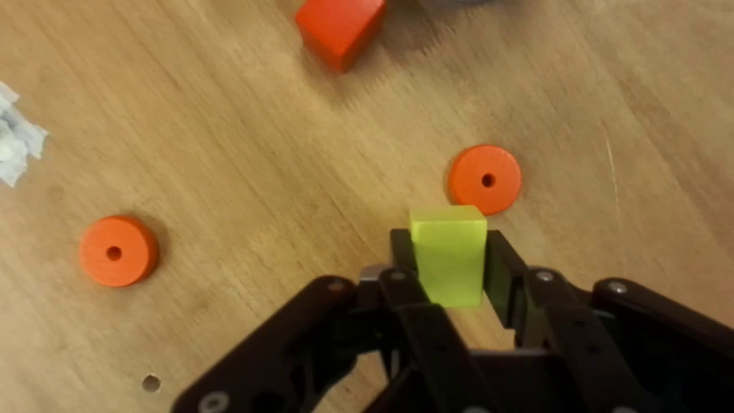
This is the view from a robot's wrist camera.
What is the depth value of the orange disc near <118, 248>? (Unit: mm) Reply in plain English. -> The estimated depth of the orange disc near <118, 248> from the camera is 220 mm.
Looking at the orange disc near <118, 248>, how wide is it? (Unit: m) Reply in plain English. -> To fit around the orange disc near <118, 248>, the fingers should spread 0.038 m.
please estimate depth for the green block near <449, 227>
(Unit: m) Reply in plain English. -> Looking through the camera, the green block near <449, 227> is about 0.154 m away.
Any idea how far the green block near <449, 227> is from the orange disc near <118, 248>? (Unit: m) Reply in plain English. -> In the real scene, the green block near <449, 227> and the orange disc near <118, 248> are separated by 0.174 m, point to point.
